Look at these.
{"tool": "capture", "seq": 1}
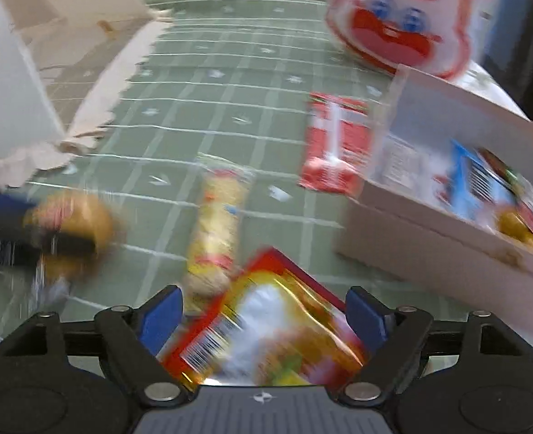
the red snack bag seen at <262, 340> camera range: 18 cm
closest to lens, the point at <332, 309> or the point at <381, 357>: The point at <381, 357>
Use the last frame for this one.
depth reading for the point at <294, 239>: 24 cm
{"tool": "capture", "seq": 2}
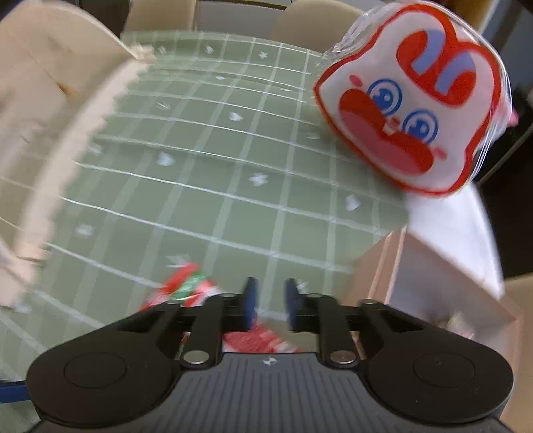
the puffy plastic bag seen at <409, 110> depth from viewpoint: 21 cm
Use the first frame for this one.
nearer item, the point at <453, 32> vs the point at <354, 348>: The point at <354, 348>
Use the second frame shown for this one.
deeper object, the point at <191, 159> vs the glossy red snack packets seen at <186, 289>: The point at <191, 159>
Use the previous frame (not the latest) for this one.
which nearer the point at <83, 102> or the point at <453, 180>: The point at <453, 180>
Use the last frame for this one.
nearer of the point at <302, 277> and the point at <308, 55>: The point at <302, 277>
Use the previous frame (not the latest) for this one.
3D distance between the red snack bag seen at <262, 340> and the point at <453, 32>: 41 cm
